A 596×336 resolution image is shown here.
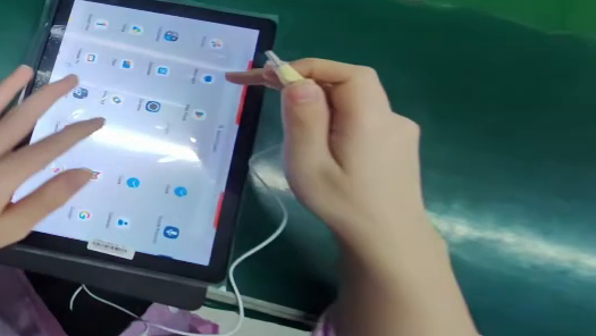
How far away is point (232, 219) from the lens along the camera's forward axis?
29.7 centimetres

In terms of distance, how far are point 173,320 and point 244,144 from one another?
252 millimetres

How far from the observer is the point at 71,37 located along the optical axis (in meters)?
0.220

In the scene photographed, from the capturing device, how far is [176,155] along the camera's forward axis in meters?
0.273

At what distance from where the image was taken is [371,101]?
240 mm

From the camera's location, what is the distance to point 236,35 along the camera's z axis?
0.292 m

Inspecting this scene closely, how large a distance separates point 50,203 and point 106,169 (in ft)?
0.260

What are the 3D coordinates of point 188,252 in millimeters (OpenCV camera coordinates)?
(-54, 80, 282)

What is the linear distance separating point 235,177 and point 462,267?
21.8 centimetres

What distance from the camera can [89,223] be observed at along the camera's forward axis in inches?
9.51

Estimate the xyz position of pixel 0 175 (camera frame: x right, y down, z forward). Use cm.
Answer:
(-11.2, 1.6, 14.7)

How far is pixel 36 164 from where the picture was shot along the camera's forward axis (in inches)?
6.40

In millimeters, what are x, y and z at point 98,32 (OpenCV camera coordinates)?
(-99, -115, 231)

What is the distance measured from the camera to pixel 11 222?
0.161 m

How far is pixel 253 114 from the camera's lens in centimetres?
30.1
